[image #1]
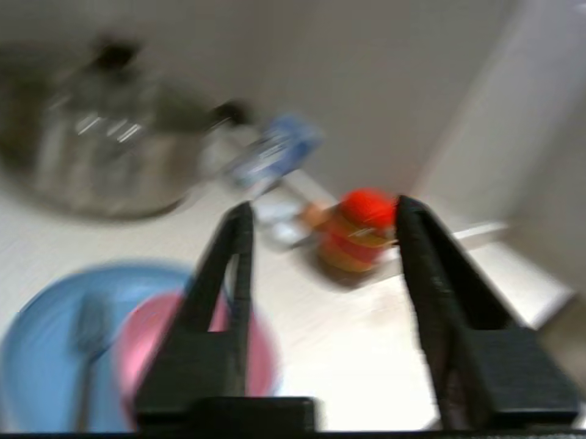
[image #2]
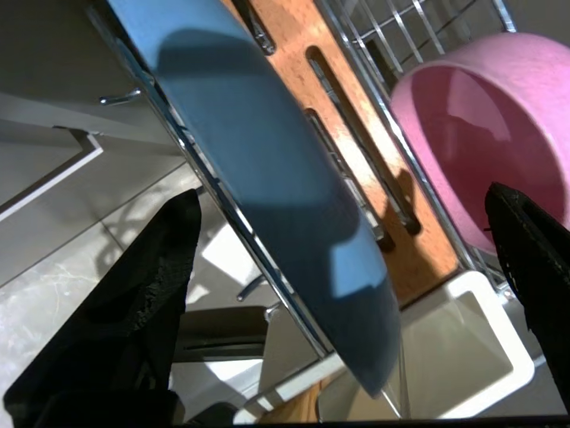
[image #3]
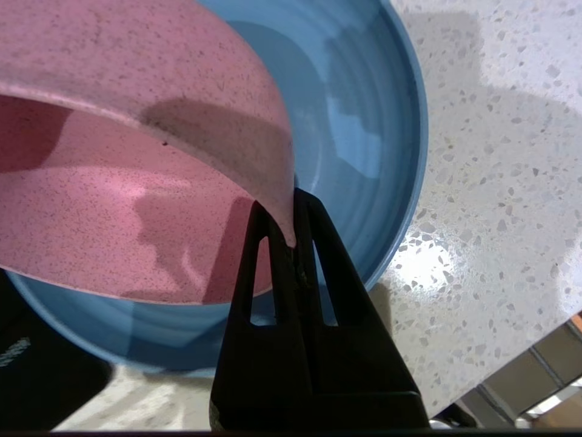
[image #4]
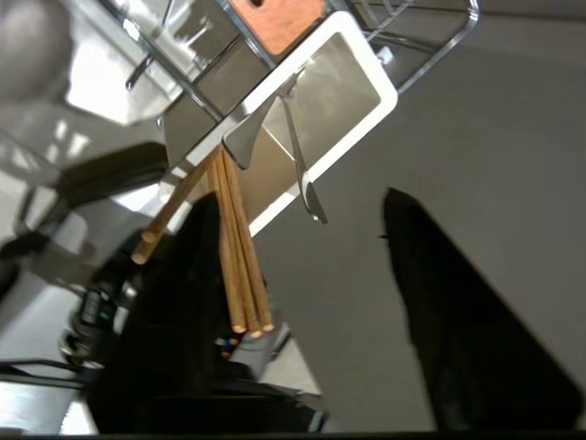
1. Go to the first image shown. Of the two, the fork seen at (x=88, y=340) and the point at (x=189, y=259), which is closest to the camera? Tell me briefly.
Looks like the fork seen at (x=88, y=340).
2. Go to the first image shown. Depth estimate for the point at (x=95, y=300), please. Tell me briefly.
Around 311 mm.
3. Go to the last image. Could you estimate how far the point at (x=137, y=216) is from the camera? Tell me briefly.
Depth: 593 mm.
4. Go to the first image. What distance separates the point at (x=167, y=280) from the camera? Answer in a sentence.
I'd estimate 343 mm.
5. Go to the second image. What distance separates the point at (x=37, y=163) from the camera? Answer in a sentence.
That's 342 mm.
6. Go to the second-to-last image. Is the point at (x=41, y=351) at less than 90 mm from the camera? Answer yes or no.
No
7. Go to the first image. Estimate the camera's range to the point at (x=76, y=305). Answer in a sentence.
It's 305 mm away.
